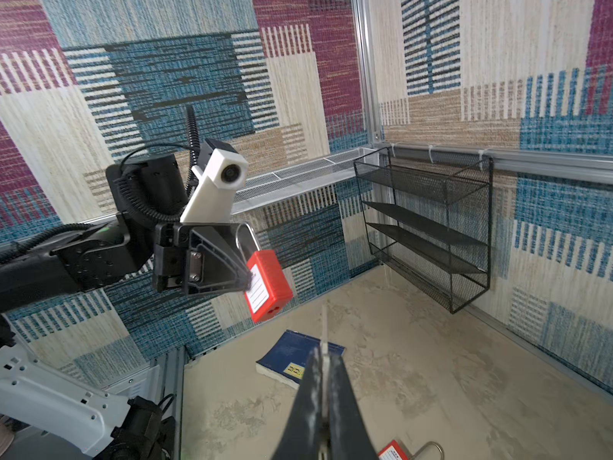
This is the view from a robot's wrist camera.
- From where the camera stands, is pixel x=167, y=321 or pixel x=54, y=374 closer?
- pixel x=54, y=374
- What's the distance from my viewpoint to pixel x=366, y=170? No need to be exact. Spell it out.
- sixty-eight centimetres
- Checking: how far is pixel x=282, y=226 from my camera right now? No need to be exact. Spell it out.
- eighty-one centimetres
